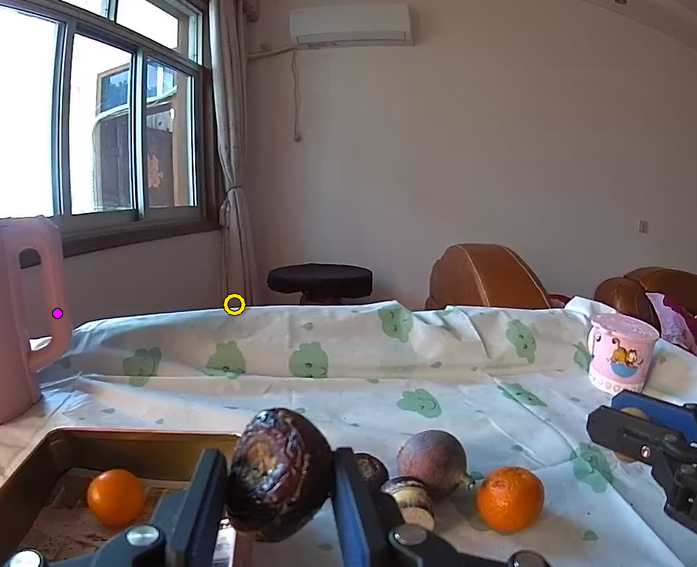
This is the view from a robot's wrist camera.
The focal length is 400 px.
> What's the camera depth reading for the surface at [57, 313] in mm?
335
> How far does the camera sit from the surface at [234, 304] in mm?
2397
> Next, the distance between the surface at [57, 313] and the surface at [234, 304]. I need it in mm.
2103
